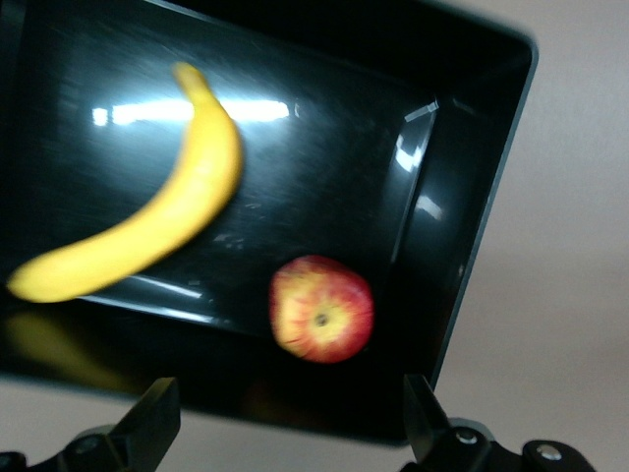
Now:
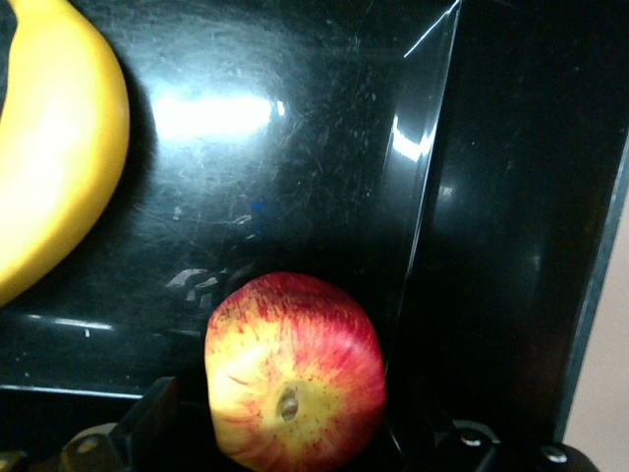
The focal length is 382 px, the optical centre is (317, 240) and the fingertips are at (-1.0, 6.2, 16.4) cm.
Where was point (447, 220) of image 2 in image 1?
[419, 225]
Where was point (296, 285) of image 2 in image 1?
[327, 261]
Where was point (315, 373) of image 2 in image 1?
[337, 302]
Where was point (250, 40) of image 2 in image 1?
[308, 118]
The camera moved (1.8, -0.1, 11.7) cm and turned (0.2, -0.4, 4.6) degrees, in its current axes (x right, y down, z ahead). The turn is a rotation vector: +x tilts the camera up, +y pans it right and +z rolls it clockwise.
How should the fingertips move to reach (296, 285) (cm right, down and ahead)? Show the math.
Same point in image 1: (327, 261)
Lens distortion: small
With the camera's turn undone = (327, 261) rotated by (-0.2, 0.4, -4.6) degrees = (331, 261)
Shift in x = 331 − 296 = 35 px
Pixels from centre = 331 − 317 = 14 px
Depth = (focal length × move right − pixels from centre × move ahead) / shift = (382 × 1.8 − 14 × 11.7) / 35 = (687.6 − 163.8) / 35 = 523.8 / 35 = 15.0 cm
Right of the camera = (x − centre x) × depth / focal length = (296 − 317) × 15.0 / 382 = -0.8 cm
Down from the camera = (y − centre y) × depth / focal length = (285 − 240) × 15.0 / 382 = 1.8 cm
From the fingertips = (right, down, depth) − fingertips = (-0.8, 1.8, 15.0) − (-1.0, 6.2, 16.4) = (0.2, -4.4, -1.4) cm
Is that point where the fingertips would close? no
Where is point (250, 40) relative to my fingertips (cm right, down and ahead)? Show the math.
Same point in image 1: (308, 118)
Lens distortion: small
With the camera's turn undone = (308, 118) rotated by (-0.2, 0.4, -4.6) degrees = (301, 120)
Shift in y = 120 − 40 = 80 px
Pixels from centre = 120 − 240 = -120 px
Depth = (focal length × move down − pixels from centre × move ahead) / shift = (382 × (-0.1) − (-120) × 11.7) / 80 = (-38.2 − (-1404)) / 80 = 1365.8 / 80 = 17.1 cm
Right of the camera = (x − centre x) × depth / focal length = (250 − 317) × 17.1 / 382 = -3.0 cm
Down from the camera = (y − centre y) × depth / focal length = (40 − 240) × 17.1 / 382 = -9.0 cm
From the fingertips = (right, down, depth) − fingertips = (-3.0, -9.0, 17.1) − (-1.0, 6.2, 16.4) = (-2.0, -15.2, 0.7) cm
Is that point where the fingertips would close? no
